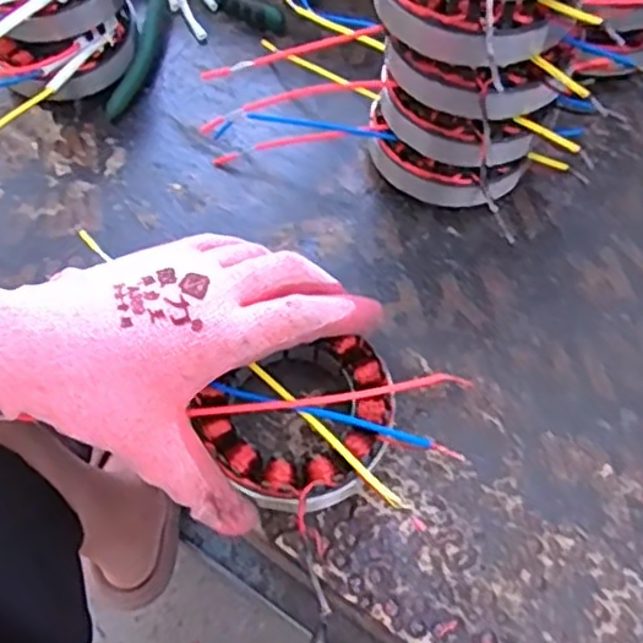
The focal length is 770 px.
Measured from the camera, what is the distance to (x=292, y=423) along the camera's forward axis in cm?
35.8

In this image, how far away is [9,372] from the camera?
272 mm

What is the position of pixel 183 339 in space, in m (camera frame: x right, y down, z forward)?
(-0.053, 0.007, 0.292)

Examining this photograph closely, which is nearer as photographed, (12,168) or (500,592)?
(500,592)

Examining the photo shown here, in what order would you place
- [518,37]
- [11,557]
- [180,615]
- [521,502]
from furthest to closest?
[180,615], [11,557], [521,502], [518,37]

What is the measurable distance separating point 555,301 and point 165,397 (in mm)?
205

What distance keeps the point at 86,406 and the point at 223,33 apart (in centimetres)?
28.5

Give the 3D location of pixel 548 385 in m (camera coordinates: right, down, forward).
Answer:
(0.105, 0.029, 0.372)

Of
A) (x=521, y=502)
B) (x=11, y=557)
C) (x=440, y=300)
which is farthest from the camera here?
(x=11, y=557)

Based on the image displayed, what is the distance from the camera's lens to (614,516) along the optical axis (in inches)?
13.55

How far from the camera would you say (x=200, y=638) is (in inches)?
32.92

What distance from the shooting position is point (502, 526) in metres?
0.341

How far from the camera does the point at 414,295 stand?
0.394 meters

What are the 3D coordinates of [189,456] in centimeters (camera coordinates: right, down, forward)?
(-5.3, 5.3, 30.5)

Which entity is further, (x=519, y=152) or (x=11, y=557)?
(x=11, y=557)

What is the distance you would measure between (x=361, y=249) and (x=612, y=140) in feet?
0.524

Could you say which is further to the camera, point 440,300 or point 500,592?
point 440,300

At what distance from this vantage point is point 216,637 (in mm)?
835

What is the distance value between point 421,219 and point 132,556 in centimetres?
42.1

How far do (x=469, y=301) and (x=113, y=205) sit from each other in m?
0.196

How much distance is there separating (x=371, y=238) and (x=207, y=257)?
112 millimetres

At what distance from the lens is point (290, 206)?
1.370 ft

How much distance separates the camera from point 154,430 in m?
0.297
